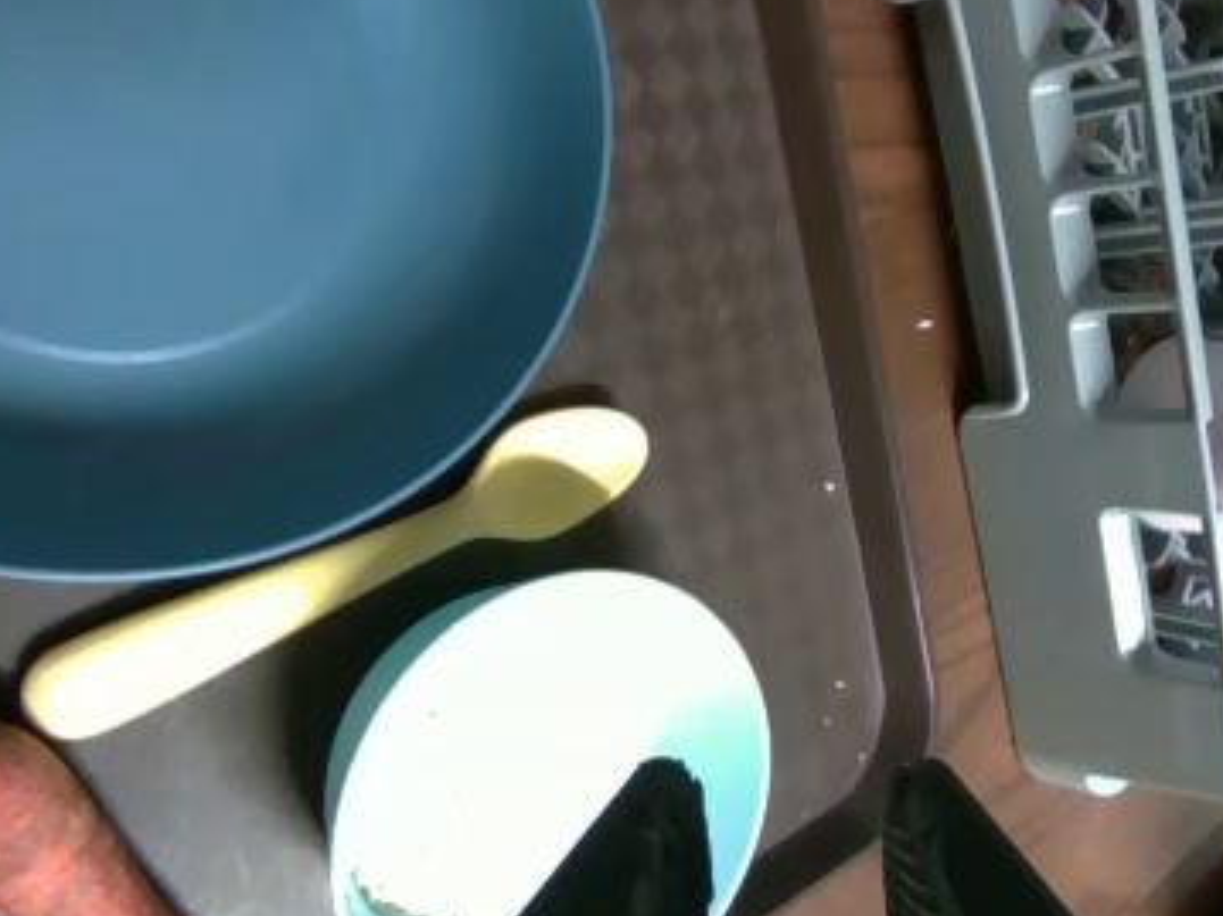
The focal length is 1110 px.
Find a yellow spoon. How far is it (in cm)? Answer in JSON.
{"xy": [563, 458], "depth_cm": 30.9}
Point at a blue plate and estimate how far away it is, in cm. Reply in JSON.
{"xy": [148, 114], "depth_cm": 25.1}
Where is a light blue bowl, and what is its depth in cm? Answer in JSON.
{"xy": [580, 658], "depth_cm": 30.8}
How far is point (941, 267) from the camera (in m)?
0.416
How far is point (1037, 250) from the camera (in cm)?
37.4
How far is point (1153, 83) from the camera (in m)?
0.329
